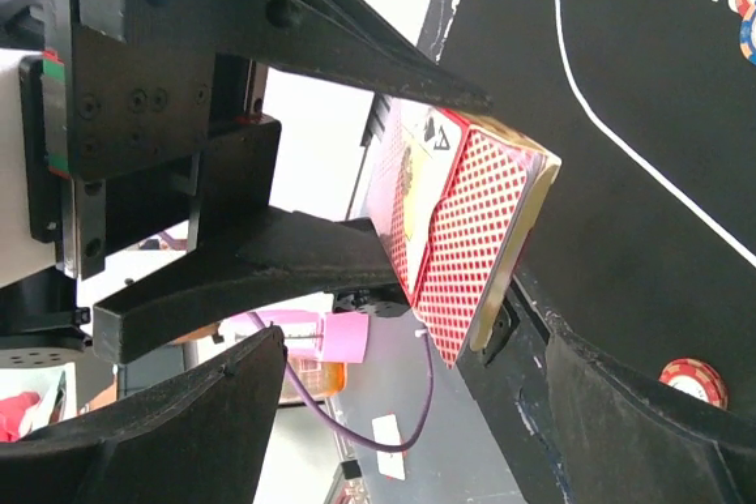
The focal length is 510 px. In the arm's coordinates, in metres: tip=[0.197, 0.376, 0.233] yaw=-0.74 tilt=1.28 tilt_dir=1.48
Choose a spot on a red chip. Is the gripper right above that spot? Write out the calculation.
Red chip: at (692, 376)
Where the gripper would land: (449, 336)
Gap right in the image: about -0.058 m, after correcting for the viewing angle (in raw pixels, the point is right of the landing spot)
Gap up in the image: about -0.039 m
Image right, in the arm's axes = (cos(yaw), sin(yaw)) = (cos(-0.74), sin(-0.74)) = (0.738, -0.674)
Image up, in the arm's axes = (-sin(yaw), cos(yaw)) = (0.674, 0.738)
Move = gap right * image right + gap up * image up = -0.058 * (0.738, -0.674) + (-0.039) * (0.674, 0.738) = (-0.069, 0.010) m
Target = tip + move = (0.197, 0.376) + (-0.069, 0.010) = (0.128, 0.386) m
Distance to move = sqrt((-0.069)^2 + 0.010^2) = 0.070 m
Lined up (within 0.02 m)? 0.070 >= 0.02, so no
